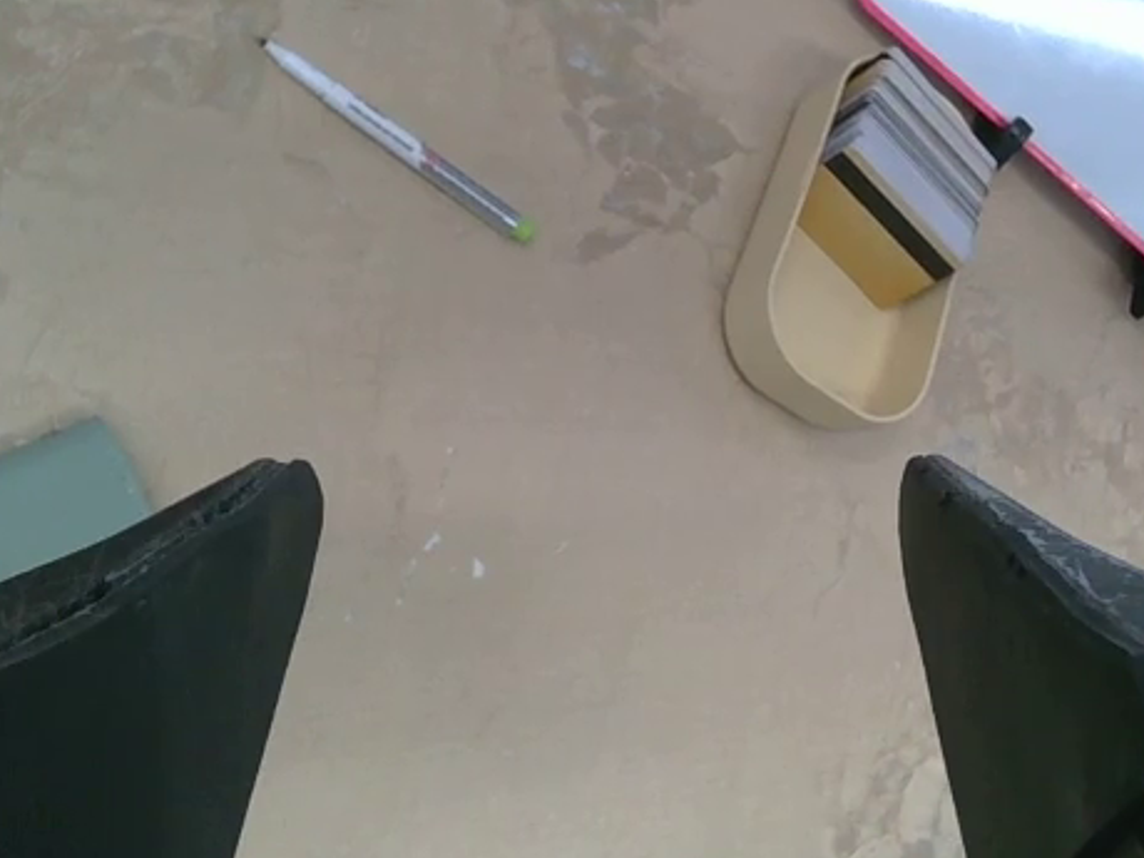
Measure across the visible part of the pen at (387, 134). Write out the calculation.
Physical size ≈ 13.2 cm
Endpoints: (259, 42), (531, 238)
Size in pixels = √((531 − 259)² + (238 − 42)²) = 335 px
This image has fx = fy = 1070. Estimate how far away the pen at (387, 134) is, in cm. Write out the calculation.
Depth = focal length × physical size ÷ size in pixels = 1070 × 13.2 ÷ 335 = 42.2 cm
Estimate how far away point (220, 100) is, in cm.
40.7
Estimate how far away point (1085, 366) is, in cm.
64.7
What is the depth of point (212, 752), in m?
0.113
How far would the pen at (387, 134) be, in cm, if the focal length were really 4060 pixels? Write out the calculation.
Depth = focal length × physical size ÷ size in pixels = 4060 × 13.2 ÷ 335 = 160.0 cm
